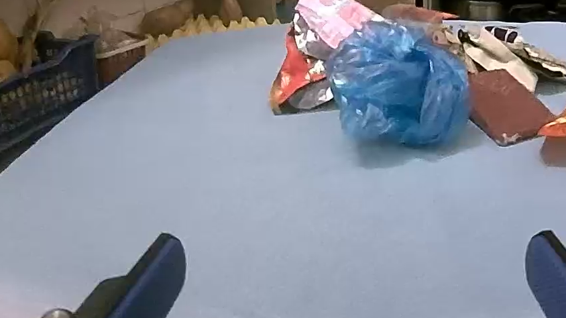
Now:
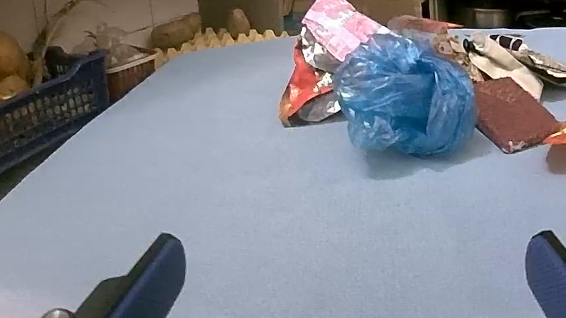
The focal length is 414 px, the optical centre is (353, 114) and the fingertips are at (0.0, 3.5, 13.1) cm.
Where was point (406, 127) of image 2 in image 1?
[399, 116]
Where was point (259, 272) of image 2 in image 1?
[247, 262]
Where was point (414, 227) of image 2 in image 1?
[405, 218]
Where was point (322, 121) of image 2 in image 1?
[313, 108]
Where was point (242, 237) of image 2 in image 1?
[229, 226]
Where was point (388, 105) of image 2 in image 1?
[381, 93]
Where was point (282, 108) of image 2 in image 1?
[273, 95]
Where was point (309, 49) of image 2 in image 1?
[301, 36]
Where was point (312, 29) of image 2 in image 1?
[305, 15]
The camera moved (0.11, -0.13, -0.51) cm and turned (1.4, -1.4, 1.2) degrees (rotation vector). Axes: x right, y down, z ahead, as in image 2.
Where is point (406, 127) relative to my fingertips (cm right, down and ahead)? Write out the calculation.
In image 1: (399, 116)
Lens distortion: small
Corrected for the turn = (399, 116) rotated by (-1.4, 1.4, -1.2) degrees = (409, 125)
Disparity in x = 409 - 406 = 3 px, too small to triangulate
Depth by eye ≈ 26.9 cm
Right of the camera = (x - centre x) × depth / focal length = (406 - 353) × 26.9 / 414 = 3.4 cm
Down from the camera = (y - centre y) × depth / focal length = (127 - 114) × 26.9 / 414 = 0.8 cm
From the fingertips = (right, down, depth) - fingertips = (3.4, 0.8, 26.9) - (0.0, 3.5, 13.1) = (3.4, -2.7, 13.8) cm
Would closing now pinch that exact spot? no
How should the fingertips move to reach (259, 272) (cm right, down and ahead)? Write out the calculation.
In image 1: (247, 262)
Lens distortion: too large to triangulate
Depth by eye ≈ 19.8 cm
Right of the camera ≈ -4.8 cm
Down from the camera ≈ 8.2 cm
From the fingertips = (right, down, depth) - fingertips = (-4.8, 8.2, 19.8) - (0.0, 3.5, 13.1) = (-4.8, 4.7, 6.7) cm
Would closing now pinch that exact spot? no
